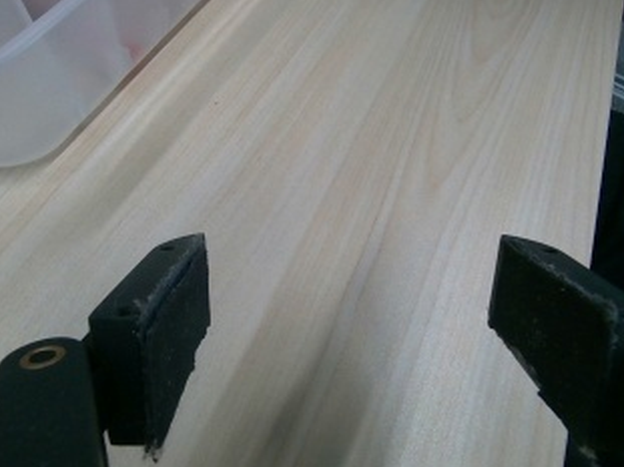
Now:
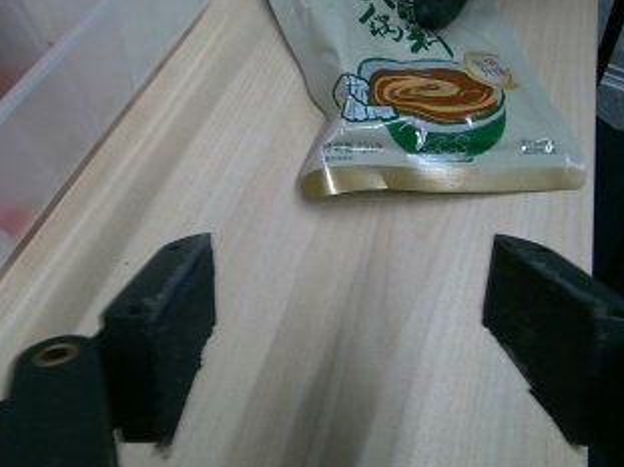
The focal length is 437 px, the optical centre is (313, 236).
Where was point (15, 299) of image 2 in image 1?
[123, 117]
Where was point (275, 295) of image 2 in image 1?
[338, 145]
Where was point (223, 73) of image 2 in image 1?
out of view
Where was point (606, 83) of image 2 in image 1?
[618, 94]
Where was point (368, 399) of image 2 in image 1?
[411, 230]
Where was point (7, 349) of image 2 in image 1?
[117, 151]
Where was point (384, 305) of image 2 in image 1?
[427, 166]
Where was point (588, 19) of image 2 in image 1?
out of view
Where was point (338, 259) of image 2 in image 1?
[391, 127]
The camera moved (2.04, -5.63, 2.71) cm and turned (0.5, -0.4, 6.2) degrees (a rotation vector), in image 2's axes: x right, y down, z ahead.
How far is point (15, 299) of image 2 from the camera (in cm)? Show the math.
Same point in image 1: (123, 117)
Lens distortion: small
With the camera's turn undone = (123, 117) rotated by (-0.5, 0.4, -6.2) degrees = (116, 142)
Parallax in y = 142 - 299 = -157 px
Pixels from centre = 142 - 236 = -94 px
Depth = (focal length * move down - pixels from centre * move ahead) / parallax = (437 * (-5.63) - (-94) * 2.71) / (-157) = (-2460.31 - (-254.74)) / (-157) = -2205.57 / (-157) = 14.0 cm
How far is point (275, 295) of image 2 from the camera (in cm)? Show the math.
Same point in image 1: (338, 145)
Lens distortion: small
With the camera's turn undone = (338, 145) rotated by (-0.5, 0.4, -6.2) degrees = (331, 147)
Parallax in y = 147 - 295 = -148 px
Pixels from centre = 147 - 236 = -89 px
Depth = (focal length * move down - pixels from centre * move ahead) / parallax = (437 * (-5.63) - (-89) * 2.71) / (-148) = (-2460.31 - (-241.19)) / (-148) = -2219.12 / (-148) = 15.0 cm
